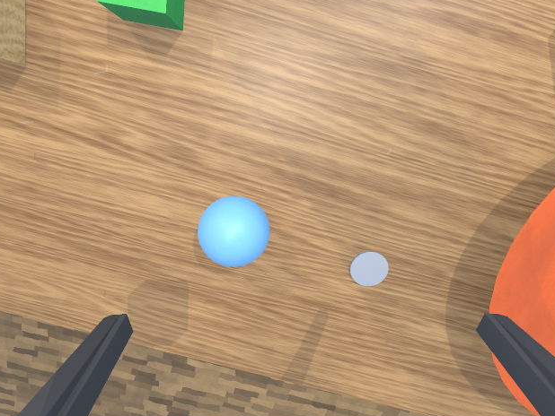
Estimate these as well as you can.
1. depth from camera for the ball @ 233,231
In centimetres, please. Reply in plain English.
Roughly 13.0cm from the viewpoint.
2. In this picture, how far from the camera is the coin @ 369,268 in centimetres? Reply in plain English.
About 17.2cm.
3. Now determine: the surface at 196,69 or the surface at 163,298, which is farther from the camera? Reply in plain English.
It's the surface at 163,298.
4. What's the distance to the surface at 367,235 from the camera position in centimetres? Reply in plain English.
Approximately 16.9cm.
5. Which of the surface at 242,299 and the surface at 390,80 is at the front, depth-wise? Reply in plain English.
The surface at 390,80 is closer to the camera.
